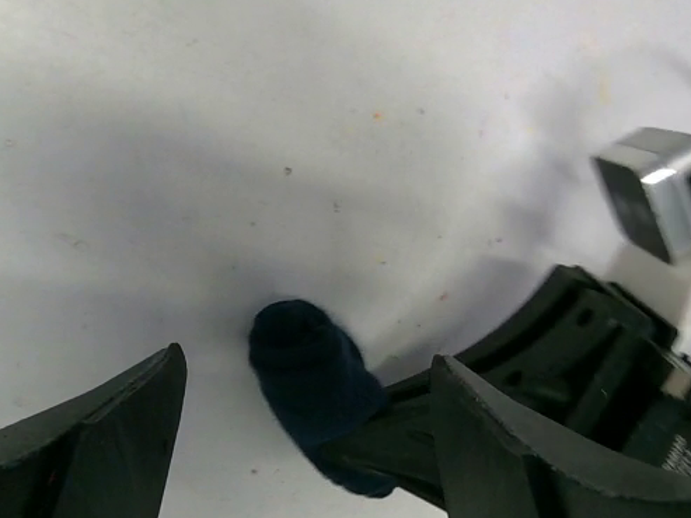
<question>Gripper aimed at the roll seen at x=303, y=373, within 3 centimetres?</question>
<answer>no</answer>
<question>How far ahead of your fingertips is the roll seen at x=303, y=373, counting only the way the gripper faces in cm? Roughly is fine. Don't use digits.</question>
<answer>three centimetres</answer>
